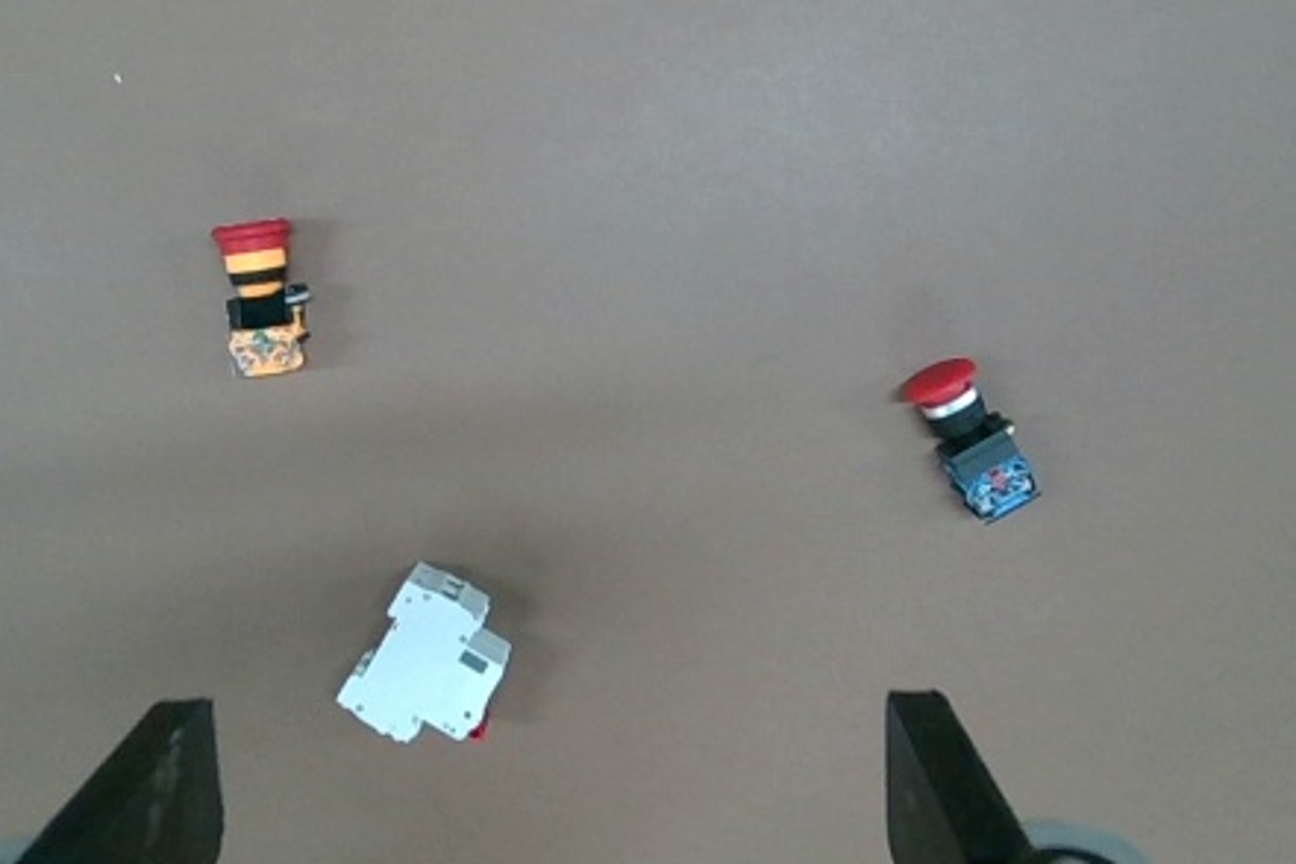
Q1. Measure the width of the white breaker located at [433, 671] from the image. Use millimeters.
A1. 61 mm.

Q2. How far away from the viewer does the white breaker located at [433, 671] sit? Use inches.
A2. 22.4 in.

